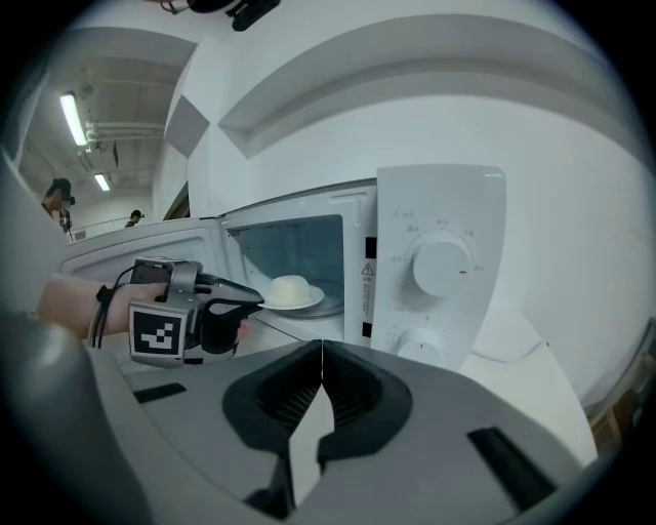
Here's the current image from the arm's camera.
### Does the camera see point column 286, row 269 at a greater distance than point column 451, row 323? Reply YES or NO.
YES

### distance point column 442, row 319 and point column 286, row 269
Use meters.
The distance is about 0.444 metres.

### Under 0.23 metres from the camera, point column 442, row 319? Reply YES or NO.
YES

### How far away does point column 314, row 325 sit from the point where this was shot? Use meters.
Around 0.281 metres.

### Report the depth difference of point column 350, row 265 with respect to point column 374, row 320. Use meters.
Depth difference is 0.032 metres.

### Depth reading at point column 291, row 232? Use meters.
Looks like 0.477 metres.

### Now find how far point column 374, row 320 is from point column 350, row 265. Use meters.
Around 0.065 metres.

